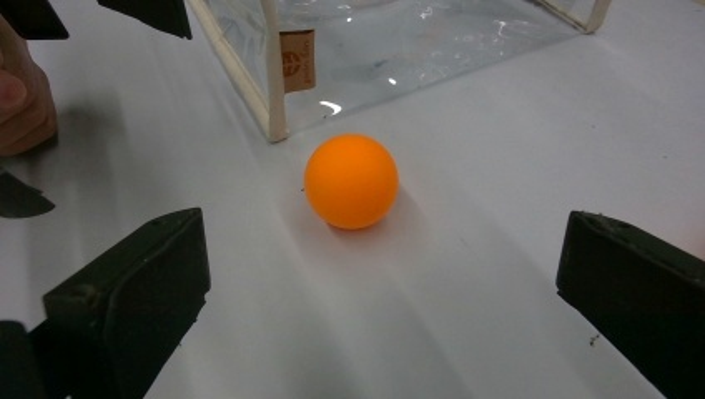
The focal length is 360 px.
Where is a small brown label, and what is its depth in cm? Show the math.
Position in the image: (296, 40)
Opposite edges: (296, 32), (300, 89)
Apparent size = sqrt((300 - 296)^2 + (89 - 32)^2) = 57 px
Real size ≈ 2.8 cm
Distance = focal length * real size / apparent size = 360 * 2.8 / 57 = 17.7 cm
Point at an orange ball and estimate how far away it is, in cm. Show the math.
Position in the image: (351, 177)
Opposite edges: (318, 148), (384, 214)
Apparent size = sqrt((384 - 318)^2 + (214 - 148)^2) = 93 px
Real size ≈ 3.8 cm
Distance = focal length * real size / apparent size = 360 * 3.8 / 93 = 14.7 cm
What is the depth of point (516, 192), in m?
0.177
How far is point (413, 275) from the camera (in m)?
0.152
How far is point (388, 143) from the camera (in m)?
0.198
